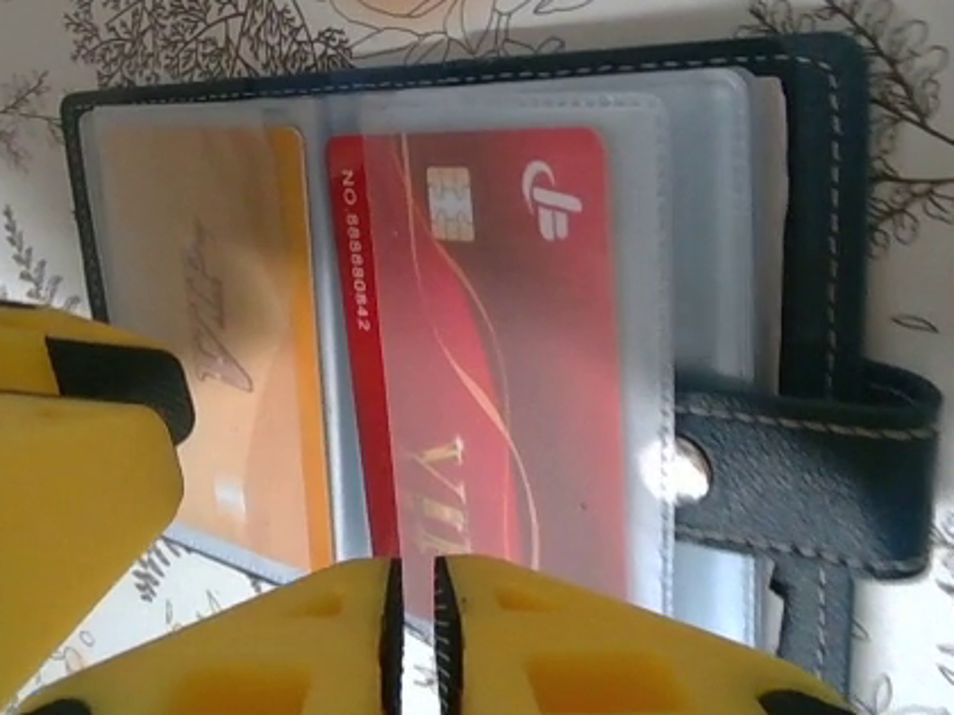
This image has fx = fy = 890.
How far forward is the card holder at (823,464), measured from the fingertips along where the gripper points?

0.015 m

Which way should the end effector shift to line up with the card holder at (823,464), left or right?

right

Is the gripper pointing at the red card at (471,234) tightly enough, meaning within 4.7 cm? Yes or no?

yes

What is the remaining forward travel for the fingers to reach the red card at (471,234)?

0.050 m

